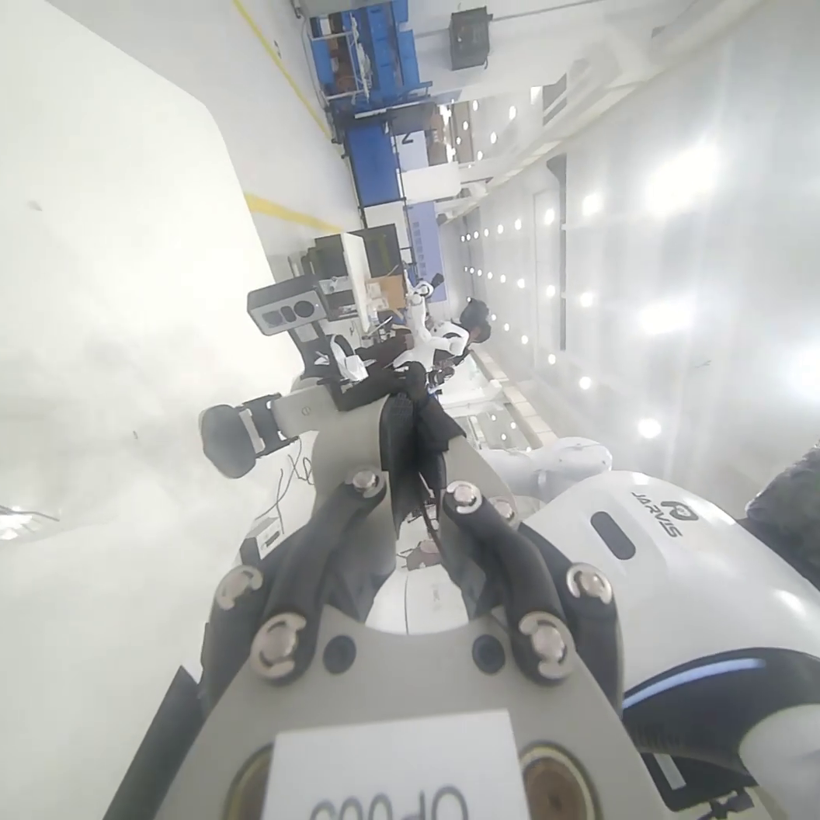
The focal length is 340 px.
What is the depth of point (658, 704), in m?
0.321
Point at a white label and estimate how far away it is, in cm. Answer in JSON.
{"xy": [450, 767], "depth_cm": 4.6}
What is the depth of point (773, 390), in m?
3.539
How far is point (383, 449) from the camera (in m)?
0.108
